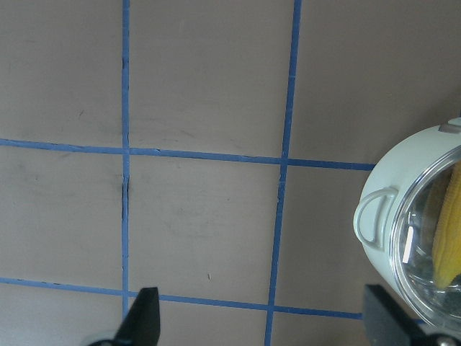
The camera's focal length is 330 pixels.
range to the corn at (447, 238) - 41.8 cm
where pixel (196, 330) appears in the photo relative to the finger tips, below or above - below
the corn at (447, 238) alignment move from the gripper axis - right 25.9 cm / down 5.0 cm
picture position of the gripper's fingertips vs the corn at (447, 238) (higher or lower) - lower
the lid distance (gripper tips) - 37.1 cm
